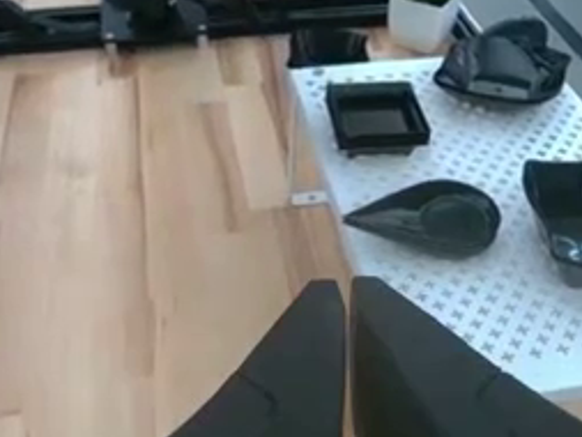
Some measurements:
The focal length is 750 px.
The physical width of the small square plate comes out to 65mm.
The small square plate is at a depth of 537mm.
